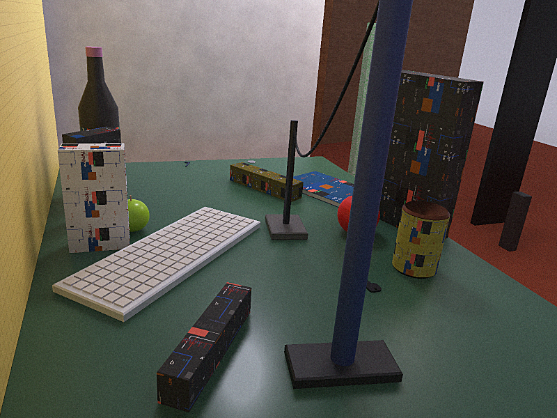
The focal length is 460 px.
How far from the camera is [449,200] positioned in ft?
2.794

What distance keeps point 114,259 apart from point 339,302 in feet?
1.233

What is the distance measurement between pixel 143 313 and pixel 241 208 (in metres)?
0.400

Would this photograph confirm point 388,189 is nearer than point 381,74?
No

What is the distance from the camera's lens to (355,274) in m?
0.468

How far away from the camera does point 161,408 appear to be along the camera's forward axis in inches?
18.02

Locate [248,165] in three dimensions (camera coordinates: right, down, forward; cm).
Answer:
(-7.3, -10.7, 112.1)

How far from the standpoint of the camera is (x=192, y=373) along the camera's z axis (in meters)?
0.450

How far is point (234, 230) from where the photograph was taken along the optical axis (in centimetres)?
81.9

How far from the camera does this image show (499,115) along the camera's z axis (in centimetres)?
263.8

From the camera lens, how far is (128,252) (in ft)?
2.364

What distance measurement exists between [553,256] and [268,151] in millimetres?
1955

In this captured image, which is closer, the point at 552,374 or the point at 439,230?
the point at 552,374

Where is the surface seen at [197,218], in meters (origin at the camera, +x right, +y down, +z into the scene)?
(-0.154, 0.018, 0.865)

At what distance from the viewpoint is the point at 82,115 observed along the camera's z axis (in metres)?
0.892

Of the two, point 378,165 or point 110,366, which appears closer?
point 378,165

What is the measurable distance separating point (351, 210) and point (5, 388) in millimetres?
397

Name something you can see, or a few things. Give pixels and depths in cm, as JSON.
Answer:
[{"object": "box", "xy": [202, 348], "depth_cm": 48.4}, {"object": "keyboard", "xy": [155, 263], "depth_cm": 69.1}]
